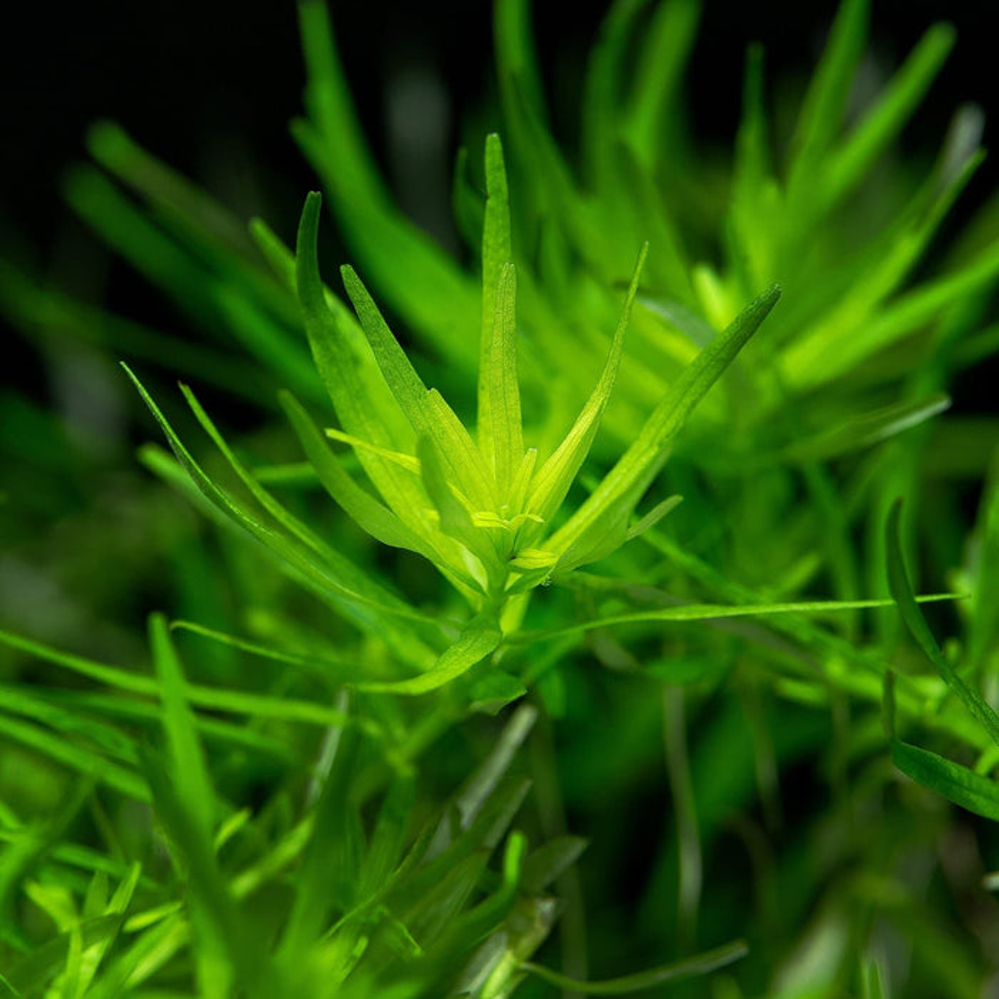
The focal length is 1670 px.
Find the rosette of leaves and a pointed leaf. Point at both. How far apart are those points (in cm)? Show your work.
Rosette of leaves: at (445, 463), depth ≈ 12.9 cm
Pointed leaf: at (490, 280), depth ≈ 13.1 cm
Difference across the image ≈ 1.5 cm
Depth difference = 13.1 - 12.9 = 0.2 cm
Distance = √(difference across the image² + depth difference²) = √(1.5² + 0.2²) = 1.5 cm
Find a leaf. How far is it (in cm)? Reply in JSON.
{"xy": [707, 615], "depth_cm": 12.6}
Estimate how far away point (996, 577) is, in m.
0.149
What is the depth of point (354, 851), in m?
0.139
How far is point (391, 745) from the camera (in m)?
0.149
